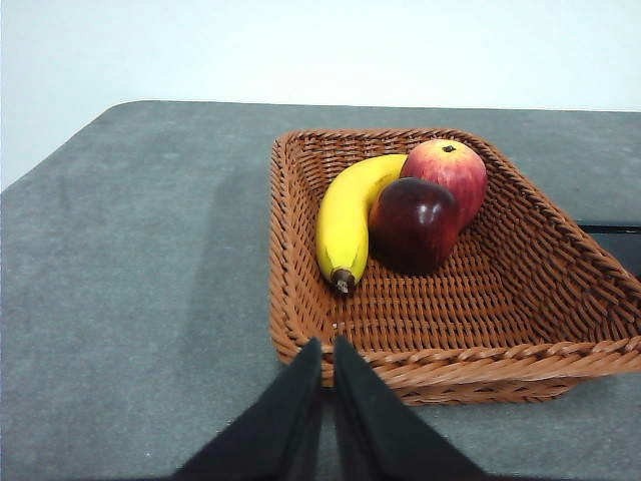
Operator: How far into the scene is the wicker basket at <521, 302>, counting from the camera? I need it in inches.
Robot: around 11.9 inches
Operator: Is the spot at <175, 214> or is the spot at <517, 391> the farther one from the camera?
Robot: the spot at <175, 214>
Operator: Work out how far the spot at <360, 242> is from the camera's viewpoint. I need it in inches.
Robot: around 11.9 inches
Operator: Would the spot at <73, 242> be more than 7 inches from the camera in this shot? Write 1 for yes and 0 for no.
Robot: 1
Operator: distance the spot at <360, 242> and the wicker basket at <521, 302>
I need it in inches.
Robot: around 4.5 inches
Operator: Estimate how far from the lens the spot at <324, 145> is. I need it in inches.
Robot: around 16.7 inches
